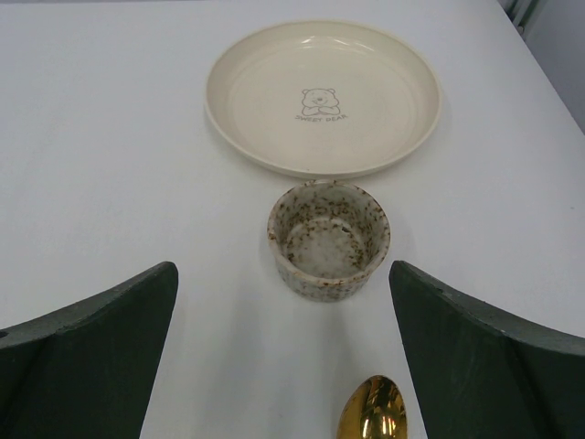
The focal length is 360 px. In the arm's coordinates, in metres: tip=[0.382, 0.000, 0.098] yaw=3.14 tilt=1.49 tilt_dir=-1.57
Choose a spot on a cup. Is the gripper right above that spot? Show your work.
Cup: at (329, 240)
Spot straight below the gripper: (287, 334)
Error right in the picture ≈ 0.029 m
Error up in the picture ≈ 0.061 m
Picture right, in the arm's axes = (cos(yaw), sin(yaw)) = (cos(3.14), sin(3.14)) = (-1.000, 0.002)
Picture up, in the arm's axes = (-sin(yaw), cos(yaw)) = (-0.002, -1.000)
Move = error right * picture right + error up * picture up = 0.029 * (-1.000, 0.002) + 0.061 * (-0.002, -1.000) = (-0.029, -0.061) m
Goal = tip + move = (0.382, 0.000) + (-0.029, -0.061) = (0.353, -0.061) m
Length of the move = sqrt((-0.029)^2 + (-0.061)^2) = 0.068 m
Lined up (within 0.02 m)? 0.068 >= 0.02, so no
